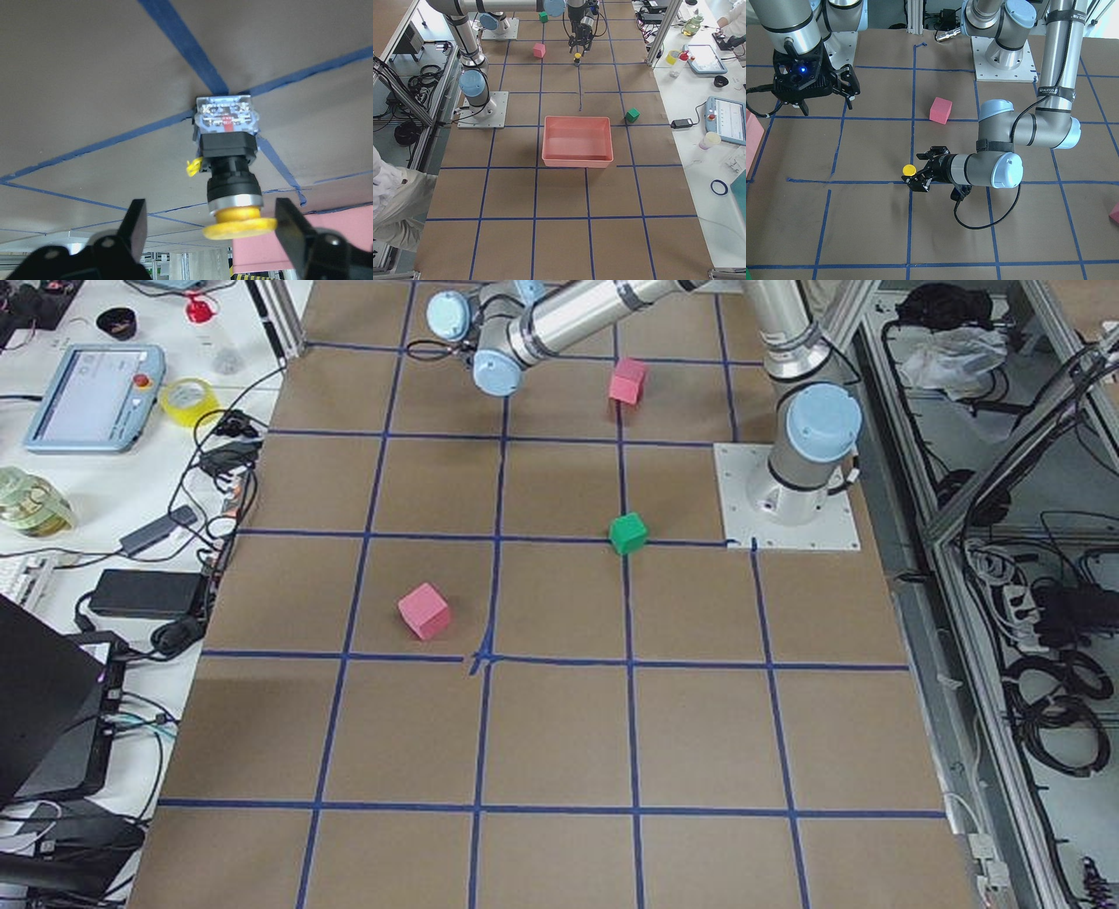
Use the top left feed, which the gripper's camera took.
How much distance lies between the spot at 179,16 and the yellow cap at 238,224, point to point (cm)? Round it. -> 9 centimetres
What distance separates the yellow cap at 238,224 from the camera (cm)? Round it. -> 12 centimetres
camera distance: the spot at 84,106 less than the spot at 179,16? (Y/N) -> N
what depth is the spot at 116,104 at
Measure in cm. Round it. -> 16 centimetres
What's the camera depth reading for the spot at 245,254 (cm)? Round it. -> 59 centimetres
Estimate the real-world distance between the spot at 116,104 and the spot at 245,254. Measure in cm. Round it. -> 53 centimetres
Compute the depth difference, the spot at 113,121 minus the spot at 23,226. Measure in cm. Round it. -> -30 centimetres
